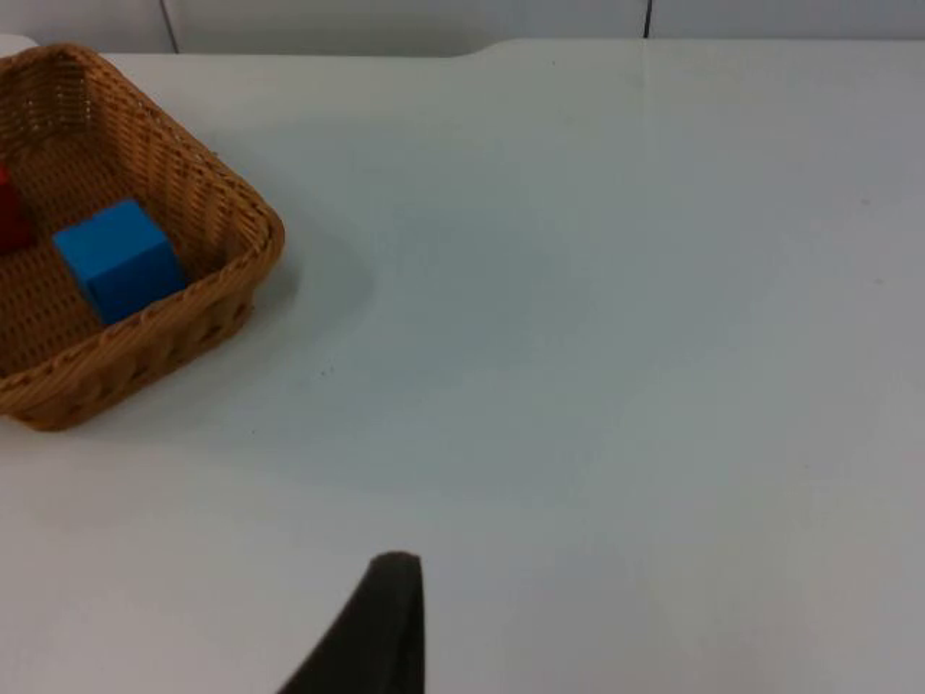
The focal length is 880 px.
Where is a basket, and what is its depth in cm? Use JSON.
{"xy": [88, 143], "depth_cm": 63.1}
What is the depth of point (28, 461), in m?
0.474
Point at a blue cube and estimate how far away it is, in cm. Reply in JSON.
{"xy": [123, 263], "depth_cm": 48.0}
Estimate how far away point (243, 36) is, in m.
0.746
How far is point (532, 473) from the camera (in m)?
0.457
